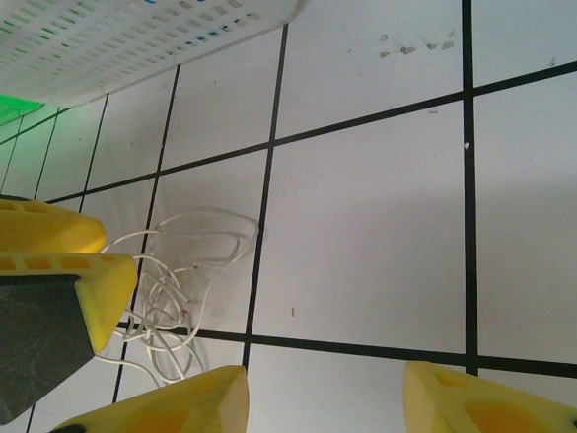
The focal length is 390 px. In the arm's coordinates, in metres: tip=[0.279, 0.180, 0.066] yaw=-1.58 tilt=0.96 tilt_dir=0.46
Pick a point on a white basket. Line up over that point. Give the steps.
White basket: pixel (69, 51)
Going straight down, the gripper lands at: (411, 383)
Offset right in the image ≈ -0.178 m
Offset up in the image ≈ 0.199 m
Image right, in the arm's axes = (cos(yaw), sin(yaw)) = (cos(-1.58), sin(-1.58)) = (-0.009, -1.000)
Image up, in the arm's axes = (-sin(yaw), cos(yaw)) = (1.000, -0.009)
Move = offset right × image right + offset up × image up = -0.178 × (-0.009, -1.000) + 0.199 × (1.000, -0.009) = (0.201, 0.176) m
Goal = tip + move = (0.279, 0.180) + (0.201, 0.176) = (0.480, 0.356) m
Length of the move = √(0.201² + 0.176²) = 0.267 m
Lined up already (within 0.02 m)? 0.267 ≥ 0.02, so no
